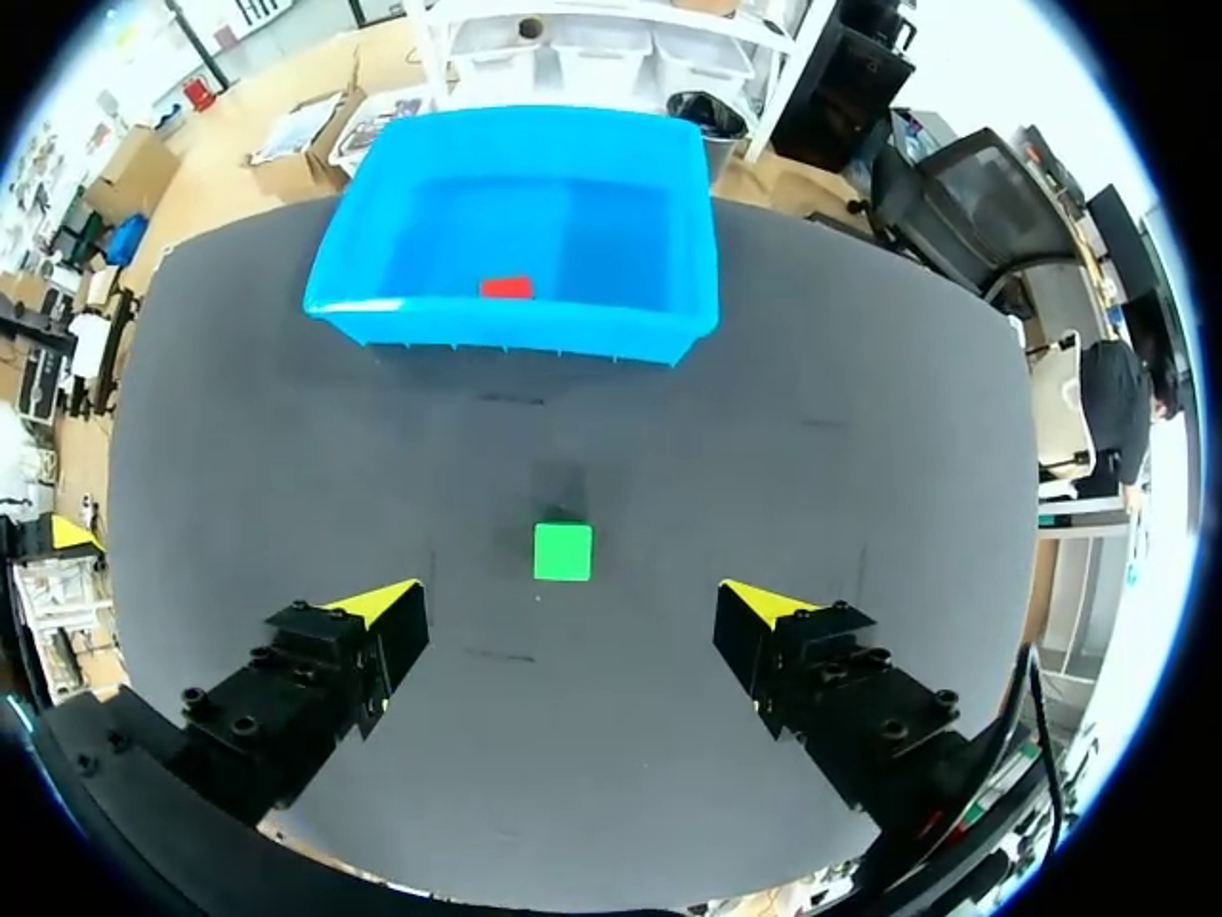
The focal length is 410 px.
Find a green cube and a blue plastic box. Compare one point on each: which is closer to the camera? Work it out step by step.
Green cube: pixel (562, 543), depth ≈ 20.2 cm
Blue plastic box: pixel (579, 205), depth ≈ 25.9 cm
Compare the depths: 20.2 < 25.9
Closer to the camera: green cube
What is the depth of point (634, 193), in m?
0.261
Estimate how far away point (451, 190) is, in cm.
25.6
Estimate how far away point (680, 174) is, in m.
0.218
